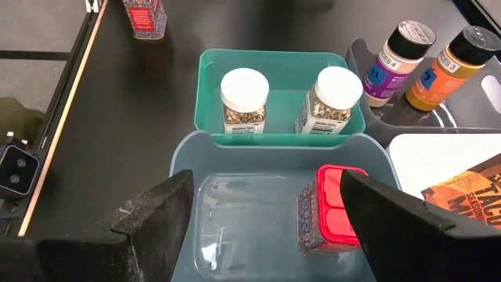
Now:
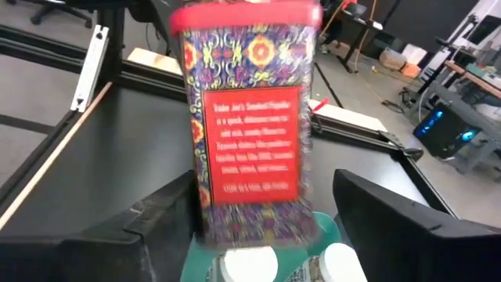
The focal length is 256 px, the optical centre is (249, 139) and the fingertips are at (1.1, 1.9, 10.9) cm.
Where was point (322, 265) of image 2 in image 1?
[316, 87]
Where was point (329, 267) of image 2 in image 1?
[321, 86]
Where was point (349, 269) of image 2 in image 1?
[348, 90]
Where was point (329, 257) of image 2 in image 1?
[322, 78]
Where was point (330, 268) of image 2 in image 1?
[322, 86]
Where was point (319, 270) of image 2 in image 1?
[315, 92]
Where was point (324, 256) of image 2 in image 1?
[317, 79]
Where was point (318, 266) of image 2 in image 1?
[314, 90]
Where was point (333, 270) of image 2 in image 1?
[325, 88]
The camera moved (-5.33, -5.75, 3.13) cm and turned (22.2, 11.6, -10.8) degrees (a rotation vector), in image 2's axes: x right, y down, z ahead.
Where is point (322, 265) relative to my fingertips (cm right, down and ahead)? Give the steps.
In image 1: (316, 87)
Lens distortion: small
Corrected for the turn = (316, 87) rotated by (-22.2, -11.6, 10.8) degrees = (262, 196)
Parallax in y = 196 - 265 = -69 px
Pixels from centre = 196 - 139 = 57 px
Depth = (focal length × move down - pixels from centre × move ahead) / parallax = (256 × (-5.75) - 57 × 3.13) / (-69) = (-1472 - 178.41) / (-69) = -1650.41 / (-69) = 23.9 cm
Right of the camera ≈ 6.9 cm
Down from the camera ≈ 11.9 cm
Offset = (right, down, depth) - fingertips = (6.9, 11.9, 23.9) - (1.1, 1.9, 10.9) = (5.8, 10.0, 13.0) cm
Between the fingers? no
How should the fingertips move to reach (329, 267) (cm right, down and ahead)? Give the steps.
In image 1: (321, 86)
Lens distortion: small
Corrected for the turn = (321, 86) rotated by (-22.2, -11.6, 10.8) degrees = (266, 196)
Parallax in y = 196 - 267 = -71 px
Pixels from centre = 196 - 139 = 57 px
Depth = (focal length × move down - pixels from centre × move ahead) / parallax = (256 × (-5.75) - 57 × 3.13) / (-71) = (-1472 - 178.41) / (-71) = -1650.41 / (-71) = 23.2 cm
Right of the camera ≈ 7.4 cm
Down from the camera ≈ 11.7 cm
Offset = (right, down, depth) - fingertips = (7.4, 11.7, 23.2) - (1.1, 1.9, 10.9) = (6.3, 9.8, 12.3) cm
Between the fingers? no
